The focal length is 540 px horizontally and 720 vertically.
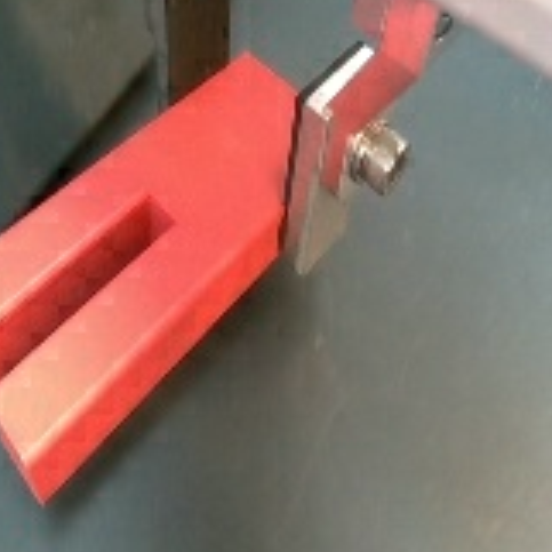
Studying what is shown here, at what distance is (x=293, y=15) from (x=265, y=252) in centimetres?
12.1

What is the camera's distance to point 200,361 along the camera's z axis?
0.143m

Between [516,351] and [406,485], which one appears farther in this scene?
[516,351]

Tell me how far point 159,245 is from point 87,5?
0.084m

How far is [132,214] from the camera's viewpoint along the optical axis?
0.131m

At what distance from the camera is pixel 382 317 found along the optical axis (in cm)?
15.9

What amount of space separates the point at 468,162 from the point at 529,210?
0.076 ft

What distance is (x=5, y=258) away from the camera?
11.5cm

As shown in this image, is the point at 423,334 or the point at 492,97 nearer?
the point at 423,334

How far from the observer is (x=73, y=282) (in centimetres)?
12.3

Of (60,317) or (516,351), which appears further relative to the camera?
(516,351)

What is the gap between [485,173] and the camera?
0.195m

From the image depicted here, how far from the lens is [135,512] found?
0.121 metres

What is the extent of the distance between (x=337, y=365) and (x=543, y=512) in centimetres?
5.5

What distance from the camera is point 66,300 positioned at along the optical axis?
4.85 inches

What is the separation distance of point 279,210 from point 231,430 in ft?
0.142

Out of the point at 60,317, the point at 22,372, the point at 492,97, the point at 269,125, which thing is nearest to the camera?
the point at 22,372

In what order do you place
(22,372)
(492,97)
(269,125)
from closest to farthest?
(22,372) → (269,125) → (492,97)

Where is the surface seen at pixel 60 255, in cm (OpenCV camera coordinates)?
(-4.9, -0.4, 11.8)

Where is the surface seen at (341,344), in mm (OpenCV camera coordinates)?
(18, 14, 152)

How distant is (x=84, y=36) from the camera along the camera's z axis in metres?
0.170

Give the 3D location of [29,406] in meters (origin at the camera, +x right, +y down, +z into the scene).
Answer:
(-0.048, 0.019, 0.101)

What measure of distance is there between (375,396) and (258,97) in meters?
0.071
